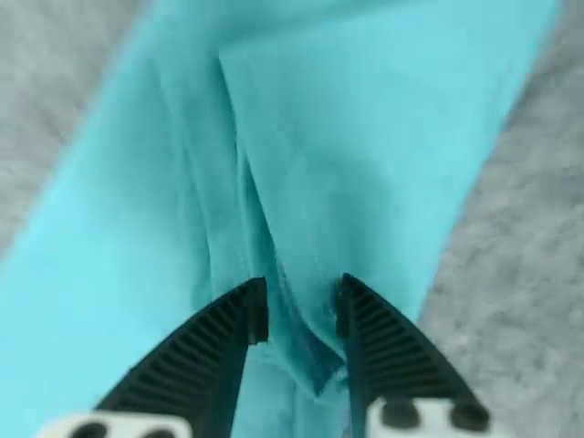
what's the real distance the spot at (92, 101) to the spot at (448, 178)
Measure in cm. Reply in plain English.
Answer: From the spot at (92, 101) to the spot at (448, 178) it is 13.4 cm.
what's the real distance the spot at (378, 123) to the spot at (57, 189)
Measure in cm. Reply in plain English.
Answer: From the spot at (378, 123) to the spot at (57, 189) it is 12.5 cm.
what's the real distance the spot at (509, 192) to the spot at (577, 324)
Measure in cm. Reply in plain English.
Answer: From the spot at (509, 192) to the spot at (577, 324) it is 5.4 cm.
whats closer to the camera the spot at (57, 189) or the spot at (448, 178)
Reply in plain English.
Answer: Weighing the spot at (57, 189) against the spot at (448, 178) for camera distance, the nearer is the spot at (448, 178).
